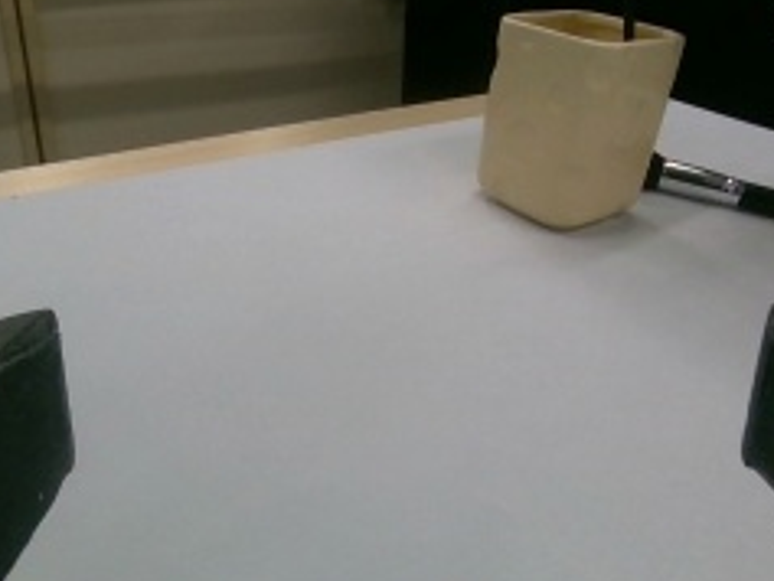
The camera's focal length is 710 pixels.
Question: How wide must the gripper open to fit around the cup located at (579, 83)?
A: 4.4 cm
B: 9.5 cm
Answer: B

